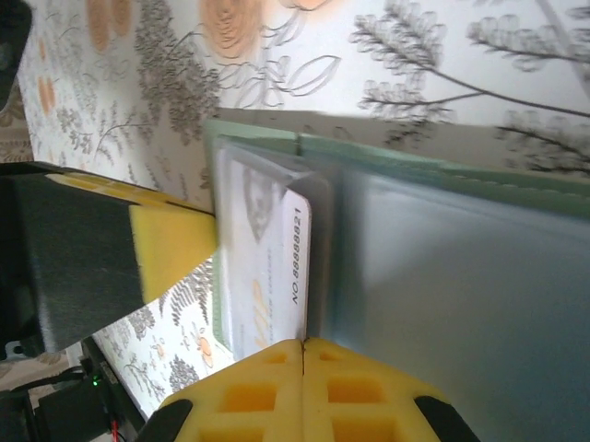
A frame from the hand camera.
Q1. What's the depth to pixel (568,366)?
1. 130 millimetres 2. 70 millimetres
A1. 2

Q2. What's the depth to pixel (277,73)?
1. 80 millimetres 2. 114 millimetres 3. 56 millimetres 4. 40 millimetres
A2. 2

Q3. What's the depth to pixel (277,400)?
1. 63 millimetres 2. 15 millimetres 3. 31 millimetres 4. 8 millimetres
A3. 1

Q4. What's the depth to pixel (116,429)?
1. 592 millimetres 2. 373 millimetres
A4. 2

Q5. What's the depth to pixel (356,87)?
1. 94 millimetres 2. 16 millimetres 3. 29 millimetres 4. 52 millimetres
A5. 1

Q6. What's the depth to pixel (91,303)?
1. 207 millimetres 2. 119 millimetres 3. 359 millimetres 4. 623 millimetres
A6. 2

